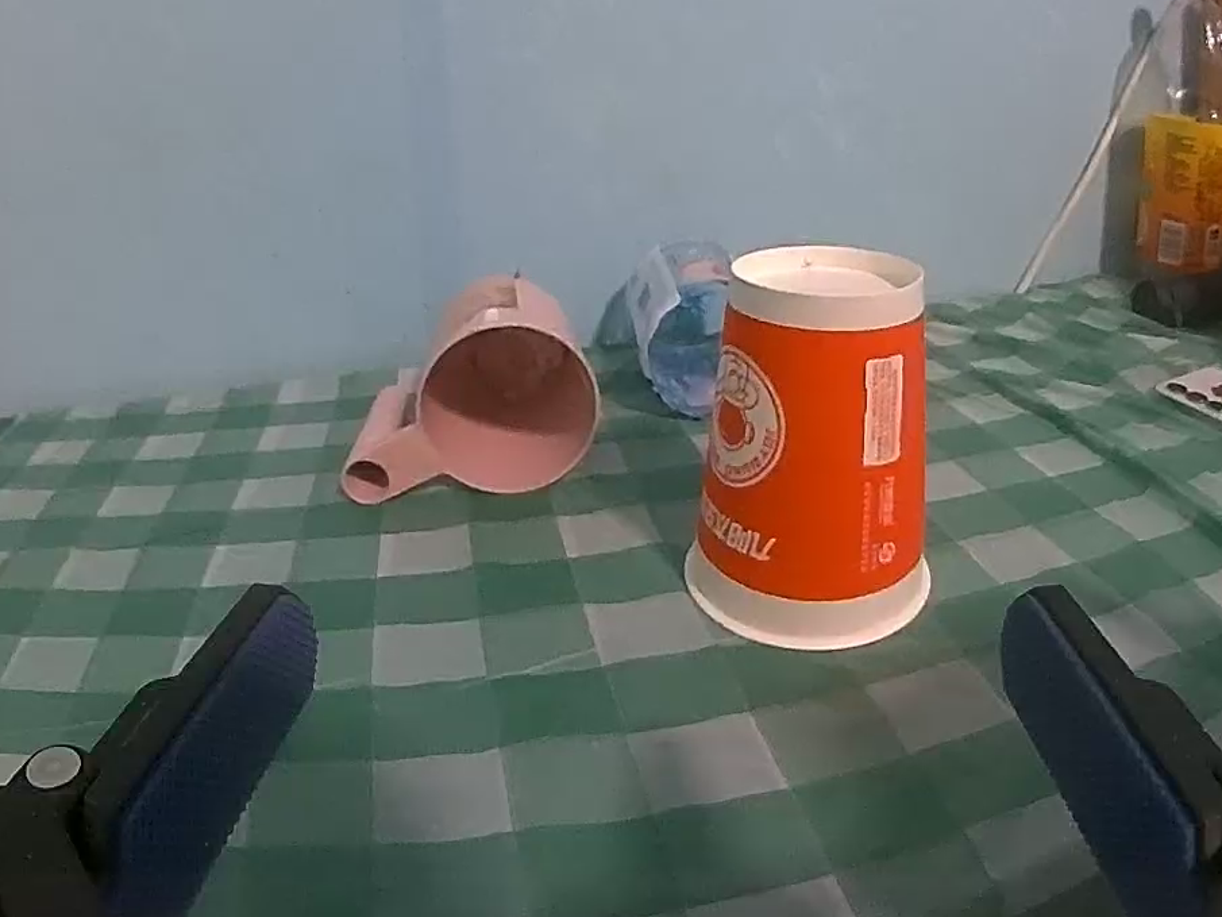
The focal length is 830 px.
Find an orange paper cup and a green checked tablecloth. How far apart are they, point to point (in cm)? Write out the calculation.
Orange paper cup: pixel (816, 444), depth ≈ 23.2 cm
Green checked tablecloth: pixel (525, 735), depth ≈ 21.0 cm
Gap across the image ≈ 11.4 cm
Depth gap = 23.2 − 21.0 = 2.2 cm
Total distance = √(gap across the image² + depth gap²) = √(11.4² + 2.2²) = 11.6 cm
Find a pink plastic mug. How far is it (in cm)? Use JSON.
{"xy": [505, 404], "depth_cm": 40.1}
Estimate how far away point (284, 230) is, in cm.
44.2
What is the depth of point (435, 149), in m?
0.455
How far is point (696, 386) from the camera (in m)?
0.404
